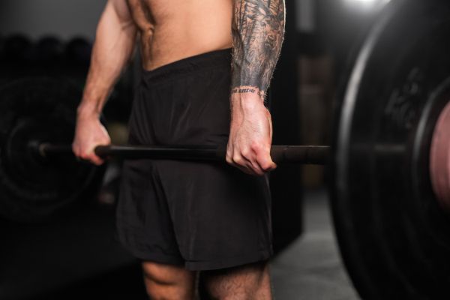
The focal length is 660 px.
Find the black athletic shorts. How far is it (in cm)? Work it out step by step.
Position in the image: (190, 189)
Edge pixels: (175, 61), (202, 268)
Apparent size = sqrt((202 - 175)**2 + (268 - 61)**2) = 209 px
Physical size ~ 45.0 cm
Distance from the camera = focal length * physical size / apparent size = 660 * 45.0 / 209 = 142.1 cm
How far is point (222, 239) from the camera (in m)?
1.380
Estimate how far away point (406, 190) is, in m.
1.093
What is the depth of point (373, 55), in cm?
101.3
